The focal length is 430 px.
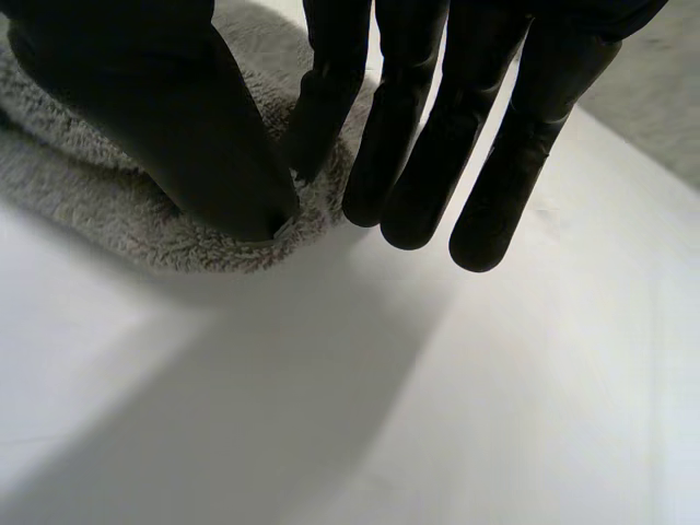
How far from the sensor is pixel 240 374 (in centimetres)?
16.0

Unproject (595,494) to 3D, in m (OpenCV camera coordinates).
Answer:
(0.114, 0.107, 0.194)

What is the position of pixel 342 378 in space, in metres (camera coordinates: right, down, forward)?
(-0.001, 0.049, 0.176)

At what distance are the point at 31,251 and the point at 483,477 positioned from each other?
0.20 meters

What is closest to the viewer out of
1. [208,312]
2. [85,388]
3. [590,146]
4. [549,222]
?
[85,388]

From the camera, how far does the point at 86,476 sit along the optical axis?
12.8 centimetres

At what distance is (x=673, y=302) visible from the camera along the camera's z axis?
1.098 feet

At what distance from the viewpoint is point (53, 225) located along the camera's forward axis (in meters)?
0.16

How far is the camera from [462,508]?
166mm

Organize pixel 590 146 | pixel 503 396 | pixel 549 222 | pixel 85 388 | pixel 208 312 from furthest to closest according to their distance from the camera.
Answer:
pixel 590 146 → pixel 549 222 → pixel 503 396 → pixel 208 312 → pixel 85 388

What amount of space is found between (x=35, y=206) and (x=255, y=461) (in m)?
0.12

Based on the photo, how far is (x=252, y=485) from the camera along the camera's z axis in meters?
0.14

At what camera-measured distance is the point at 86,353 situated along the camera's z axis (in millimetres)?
143

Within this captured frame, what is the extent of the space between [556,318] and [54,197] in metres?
0.26

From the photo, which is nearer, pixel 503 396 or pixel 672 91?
pixel 503 396

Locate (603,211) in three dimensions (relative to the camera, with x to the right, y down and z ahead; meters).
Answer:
(0.237, -0.044, 0.394)

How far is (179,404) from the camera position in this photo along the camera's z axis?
0.15 meters

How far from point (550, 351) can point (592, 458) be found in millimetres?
56

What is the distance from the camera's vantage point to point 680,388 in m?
0.27

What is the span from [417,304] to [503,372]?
5.4 cm

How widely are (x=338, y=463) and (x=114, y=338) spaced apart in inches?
3.61

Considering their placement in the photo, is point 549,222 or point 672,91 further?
point 672,91
